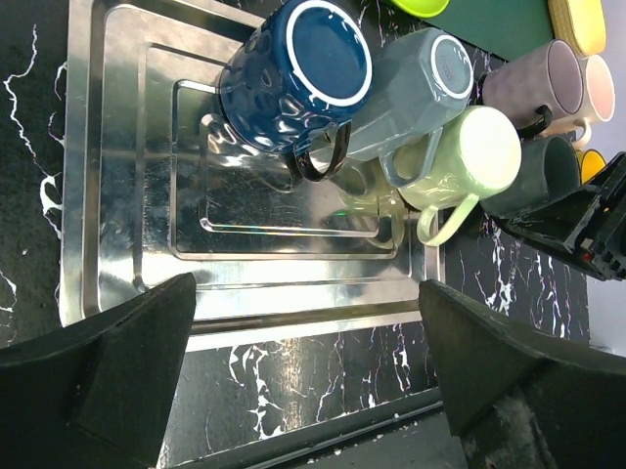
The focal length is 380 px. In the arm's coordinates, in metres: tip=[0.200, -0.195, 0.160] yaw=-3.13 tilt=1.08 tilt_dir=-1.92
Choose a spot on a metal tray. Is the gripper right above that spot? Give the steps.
Metal tray: at (290, 256)
Where the gripper would land: (193, 282)
Error right in the image ≈ 0.079 m
Error up in the image ≈ 0.022 m
Image right, in the arm's axes = (cos(yaw), sin(yaw)) = (cos(-3.13), sin(-3.13)) = (-1.000, -0.012)
Image up, in the arm's axes = (-sin(yaw), cos(yaw)) = (0.012, -1.000)
Move = error right × image right + error up × image up = 0.079 × (-1.000, -0.012) + 0.022 × (0.012, -1.000) = (-0.079, -0.023) m
Target = tip + move = (0.200, -0.195) + (-0.079, -0.023) = (0.121, -0.218) m
Length of the move = √((-0.079)² + (-0.023)²) = 0.082 m
Lined up (within 0.02 m)? 0.082 ≥ 0.02, so no
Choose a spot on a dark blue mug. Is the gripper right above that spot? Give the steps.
Dark blue mug: at (296, 82)
Where the gripper would land: (193, 282)
Error right in the image ≈ 0.031 m
Error up in the image ≈ 0.123 m
Image right, in the arm's axes = (cos(yaw), sin(yaw)) = (cos(-3.13), sin(-3.13)) = (-1.000, -0.012)
Image up, in the arm's axes = (-sin(yaw), cos(yaw)) = (0.012, -1.000)
Move = error right × image right + error up × image up = 0.031 × (-1.000, -0.012) + 0.123 × (0.012, -1.000) = (-0.030, -0.123) m
Target = tip + move = (0.200, -0.195) + (-0.030, -0.123) = (0.170, -0.318) m
Length of the move = √((-0.030)² + (-0.123)²) = 0.127 m
Lined up (within 0.02 m)? 0.127 ≥ 0.02, so no
